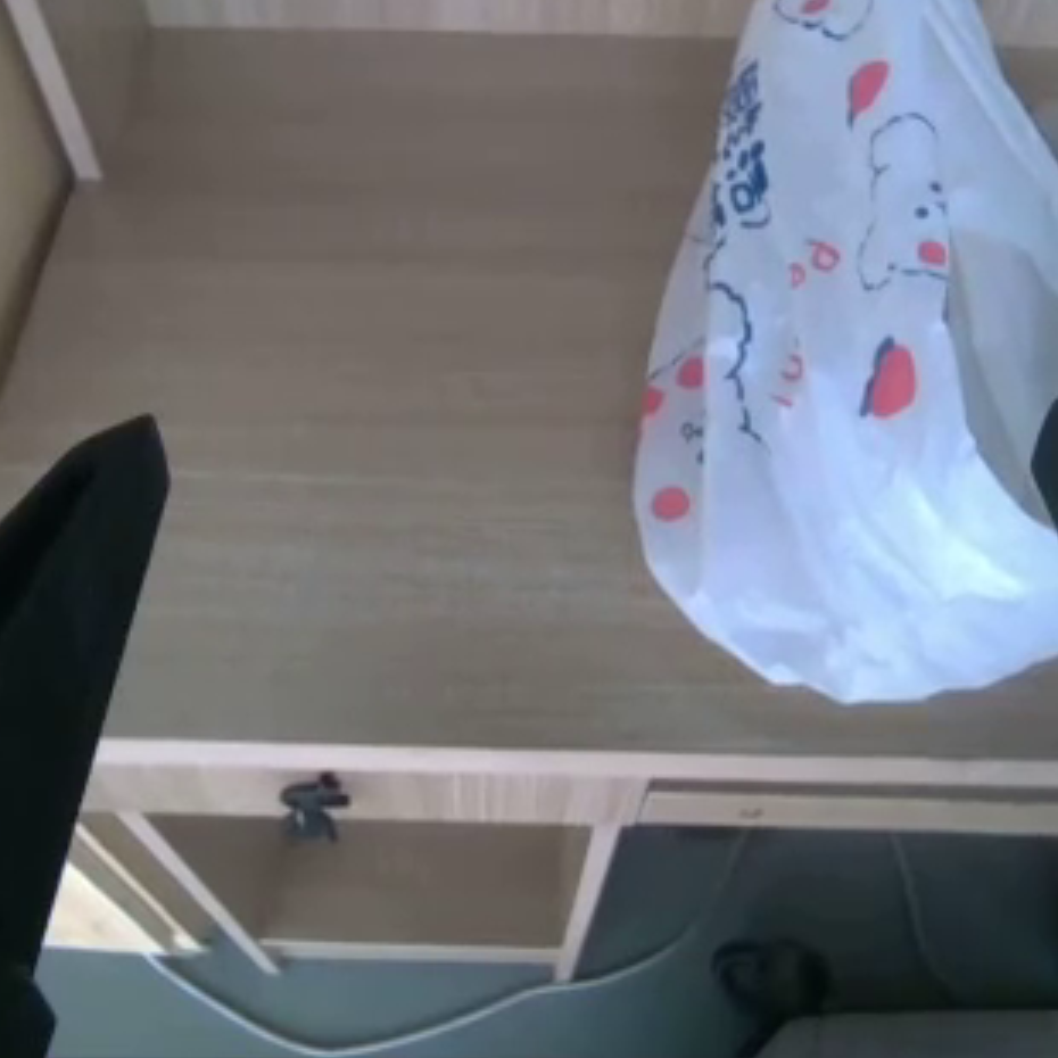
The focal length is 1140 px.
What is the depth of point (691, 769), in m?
0.459
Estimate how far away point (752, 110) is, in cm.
50.7
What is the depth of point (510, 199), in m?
0.635
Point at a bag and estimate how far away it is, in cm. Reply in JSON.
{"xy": [895, 305], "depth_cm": 40.8}
